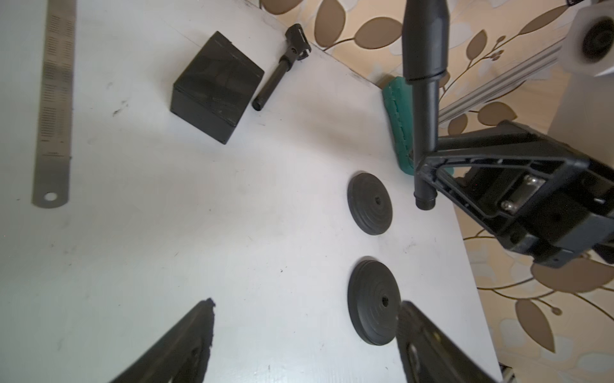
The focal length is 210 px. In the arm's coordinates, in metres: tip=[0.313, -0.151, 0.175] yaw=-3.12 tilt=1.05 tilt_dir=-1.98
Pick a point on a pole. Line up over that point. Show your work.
Pole: pixel (424, 109)
Going straight down, the gripper lands at: (210, 305)
Offset right in the image: about 0.082 m
Offset up in the image: about 0.127 m
Image right, in the arm's axes = (cos(yaw), sin(yaw)) = (cos(-3.12), sin(-3.12)) = (-1.000, -0.022)
Image up, in the arm's axes = (-sin(yaw), cos(yaw)) = (0.022, -1.000)
Move = offset right * image right + offset up * image up = 0.082 * (-1.000, -0.022) + 0.127 * (0.022, -1.000) = (-0.079, -0.129) m
New position = tip + move = (0.313, -0.151) + (-0.079, -0.129) = (0.234, -0.280) m
Distance to move = sqrt((-0.079)^2 + (-0.129)^2) = 0.151 m
Already lined up (within 0.02 m)? 0.151 >= 0.02, so no
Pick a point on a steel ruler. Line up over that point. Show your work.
Steel ruler: pixel (54, 99)
Going straight down, the gripper lands at: (210, 305)
Offset right in the image: about -0.163 m
Offset up in the image: about 0.156 m
Image right, in the arm's axes = (cos(yaw), sin(yaw)) = (cos(-3.12), sin(-3.12)) = (-1.000, -0.022)
Image up, in the arm's axes = (-sin(yaw), cos(yaw)) = (0.022, -1.000)
Move = offset right * image right + offset up * image up = -0.163 * (-1.000, -0.022) + 0.156 * (0.022, -1.000) = (0.166, -0.152) m
New position = tip + move = (0.313, -0.151) + (0.166, -0.152) = (0.479, -0.303) m
Distance to move = sqrt(0.166^2 + (-0.152)^2) = 0.225 m
Already lined up (within 0.02 m)? 0.225 >= 0.02, so no
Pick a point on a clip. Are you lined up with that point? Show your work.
Clip: pixel (278, 76)
Going straight down, the gripper lands at: (210, 305)
Offset right in the image: about 0.040 m
Offset up in the image: about 0.306 m
Image right, in the arm's axes = (cos(yaw), sin(yaw)) = (cos(-3.12), sin(-3.12)) = (-1.000, -0.022)
Image up, in the arm's axes = (-sin(yaw), cos(yaw)) = (0.022, -1.000)
Move = offset right * image right + offset up * image up = 0.040 * (-1.000, -0.022) + 0.306 * (0.022, -1.000) = (-0.033, -0.307) m
New position = tip + move = (0.313, -0.151) + (-0.033, -0.307) = (0.280, -0.458) m
Distance to move = sqrt((-0.033)^2 + (-0.307)^2) = 0.309 m
Lined up (within 0.02 m)? 0.309 >= 0.02, so no
